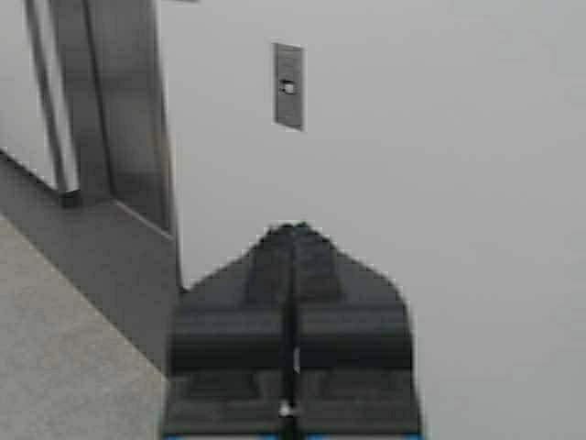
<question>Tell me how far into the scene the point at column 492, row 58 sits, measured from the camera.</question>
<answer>Maybe 1.0 meters.</answer>
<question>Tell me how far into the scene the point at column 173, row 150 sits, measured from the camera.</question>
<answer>Maybe 2.0 meters.</answer>
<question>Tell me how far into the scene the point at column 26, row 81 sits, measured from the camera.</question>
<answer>Maybe 2.9 meters.</answer>
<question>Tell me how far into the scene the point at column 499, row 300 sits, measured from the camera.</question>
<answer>Maybe 1.2 meters.</answer>
